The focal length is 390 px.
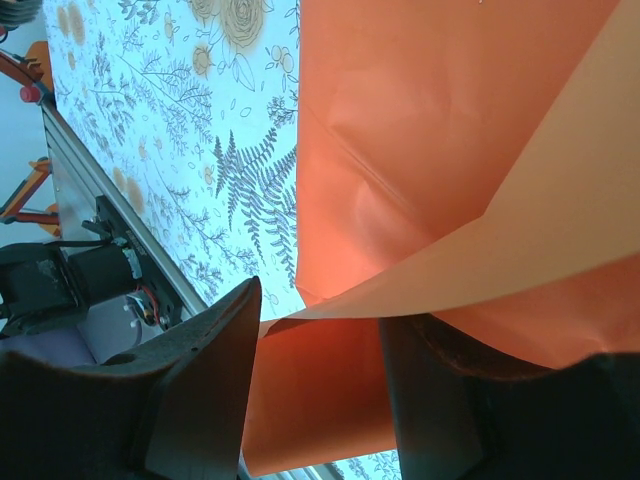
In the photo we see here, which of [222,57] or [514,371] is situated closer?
[514,371]

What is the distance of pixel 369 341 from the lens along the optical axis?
5.48 inches

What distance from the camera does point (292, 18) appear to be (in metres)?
0.20

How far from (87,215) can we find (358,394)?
22.80 inches

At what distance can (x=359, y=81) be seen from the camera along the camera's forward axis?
0.18 meters

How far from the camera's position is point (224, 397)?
97 mm

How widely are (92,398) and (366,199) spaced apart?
0.534 feet

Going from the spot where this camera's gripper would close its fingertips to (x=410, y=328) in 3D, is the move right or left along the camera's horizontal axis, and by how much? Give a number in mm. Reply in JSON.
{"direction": "right", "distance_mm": 24}

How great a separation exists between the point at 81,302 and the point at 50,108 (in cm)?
33.6

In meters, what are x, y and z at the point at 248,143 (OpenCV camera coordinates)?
(-0.048, -0.062, 0.256)

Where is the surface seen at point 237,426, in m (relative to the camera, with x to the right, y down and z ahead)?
(-0.024, 0.054, 0.112)

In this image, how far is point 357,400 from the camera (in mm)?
133

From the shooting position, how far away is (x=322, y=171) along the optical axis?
0.696ft

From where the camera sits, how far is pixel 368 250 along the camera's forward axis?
20.6cm

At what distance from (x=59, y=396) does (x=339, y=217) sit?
0.18 meters

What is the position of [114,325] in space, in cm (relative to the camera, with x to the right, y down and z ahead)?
(-34.0, 14.3, 64.1)

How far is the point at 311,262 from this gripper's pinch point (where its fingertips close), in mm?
93

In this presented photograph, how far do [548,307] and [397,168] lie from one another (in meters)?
0.08

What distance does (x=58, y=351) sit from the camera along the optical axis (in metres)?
0.83

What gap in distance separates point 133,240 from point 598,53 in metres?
0.46

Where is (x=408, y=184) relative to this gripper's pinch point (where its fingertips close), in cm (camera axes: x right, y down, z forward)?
(4.1, -4.4, 3.0)

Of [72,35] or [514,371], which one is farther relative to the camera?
[72,35]

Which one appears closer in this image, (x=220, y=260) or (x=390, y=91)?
(x=390, y=91)

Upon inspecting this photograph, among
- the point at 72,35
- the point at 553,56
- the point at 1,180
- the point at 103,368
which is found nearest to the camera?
the point at 103,368

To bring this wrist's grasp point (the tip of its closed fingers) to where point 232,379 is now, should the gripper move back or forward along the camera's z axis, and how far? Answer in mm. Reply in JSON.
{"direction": "back", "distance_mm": 44}

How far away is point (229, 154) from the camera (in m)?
0.27

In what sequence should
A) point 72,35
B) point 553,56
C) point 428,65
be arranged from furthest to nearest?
point 72,35
point 428,65
point 553,56
